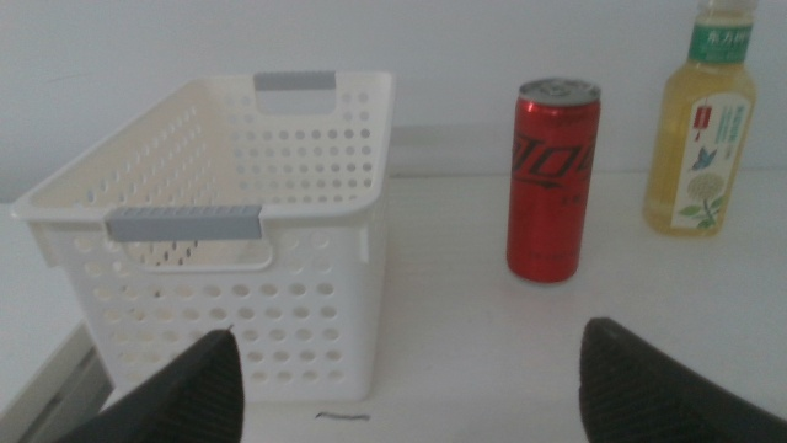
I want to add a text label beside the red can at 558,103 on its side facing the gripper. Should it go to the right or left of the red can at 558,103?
Left

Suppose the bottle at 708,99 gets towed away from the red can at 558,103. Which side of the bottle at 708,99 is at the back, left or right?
Left

